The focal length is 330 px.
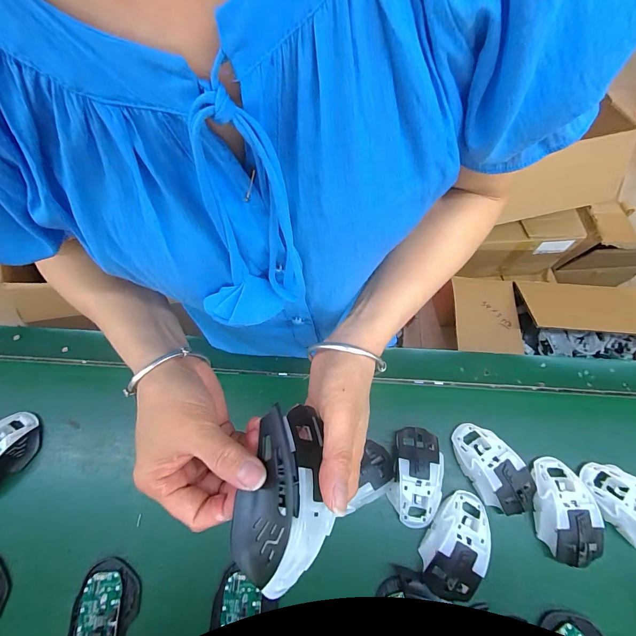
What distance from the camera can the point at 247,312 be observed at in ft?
0.75

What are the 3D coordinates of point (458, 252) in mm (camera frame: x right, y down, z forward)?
(122, -57, 287)

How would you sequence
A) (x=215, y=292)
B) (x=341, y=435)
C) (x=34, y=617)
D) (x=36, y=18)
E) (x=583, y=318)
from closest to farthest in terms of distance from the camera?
1. (x=36, y=18)
2. (x=341, y=435)
3. (x=215, y=292)
4. (x=34, y=617)
5. (x=583, y=318)

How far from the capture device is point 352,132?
0.15 meters

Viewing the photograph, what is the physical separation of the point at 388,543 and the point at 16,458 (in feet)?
1.64

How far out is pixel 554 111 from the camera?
16.6 cm

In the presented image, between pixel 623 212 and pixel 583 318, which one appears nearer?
pixel 623 212

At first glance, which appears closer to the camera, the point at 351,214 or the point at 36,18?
the point at 36,18

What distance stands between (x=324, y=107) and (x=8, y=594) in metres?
0.62

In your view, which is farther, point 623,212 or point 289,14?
point 623,212

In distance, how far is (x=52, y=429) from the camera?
0.47 metres

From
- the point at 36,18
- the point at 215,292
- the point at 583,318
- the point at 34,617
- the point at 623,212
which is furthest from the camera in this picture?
the point at 583,318

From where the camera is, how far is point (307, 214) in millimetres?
187

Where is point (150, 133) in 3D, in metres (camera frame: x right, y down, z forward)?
(-0.075, -0.083, 0.148)

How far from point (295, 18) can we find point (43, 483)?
588 millimetres

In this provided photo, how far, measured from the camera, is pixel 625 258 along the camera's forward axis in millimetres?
1075

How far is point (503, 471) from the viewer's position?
408 mm

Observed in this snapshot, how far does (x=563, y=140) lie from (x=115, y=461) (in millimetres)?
583

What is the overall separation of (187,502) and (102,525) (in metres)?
0.33

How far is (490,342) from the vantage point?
33.28 inches

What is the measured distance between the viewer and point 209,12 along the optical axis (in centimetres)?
12.1

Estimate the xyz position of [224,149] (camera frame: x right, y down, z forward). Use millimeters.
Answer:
(-45, -80, 157)

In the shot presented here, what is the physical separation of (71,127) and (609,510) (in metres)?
0.61
